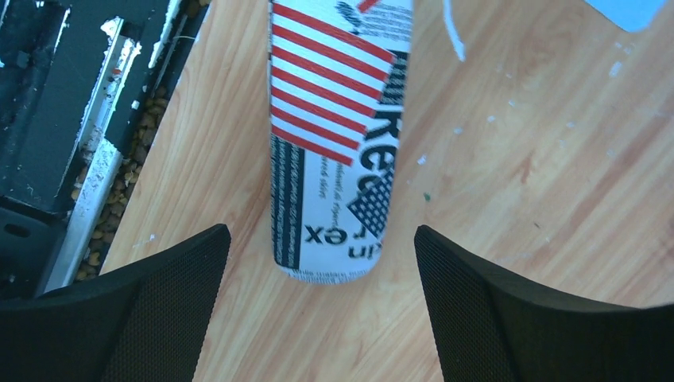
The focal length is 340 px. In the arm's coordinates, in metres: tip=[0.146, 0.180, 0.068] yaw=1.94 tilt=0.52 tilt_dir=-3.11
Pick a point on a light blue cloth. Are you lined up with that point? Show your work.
Light blue cloth: pixel (637, 19)
Where the gripper would land: (314, 216)
Error right in the picture ≈ 0.187 m
Error up in the picture ≈ 0.092 m
Picture right, in the arm's axes = (cos(yaw), sin(yaw)) = (cos(1.94), sin(1.94)) = (-0.361, 0.933)
Picture up, in the arm's axes = (-sin(yaw), cos(yaw)) = (-0.933, -0.361)
Move = error right * picture right + error up * picture up = 0.187 * (-0.361, 0.933) + 0.092 * (-0.933, -0.361) = (-0.153, 0.141) m
Goal = tip + move = (0.146, 0.180) + (-0.153, 0.141) = (-0.007, 0.321) m
Length of the move = sqrt((-0.153)^2 + 0.141^2) = 0.208 m
Lined up (within 0.02 m)? 0.208 >= 0.02, so no
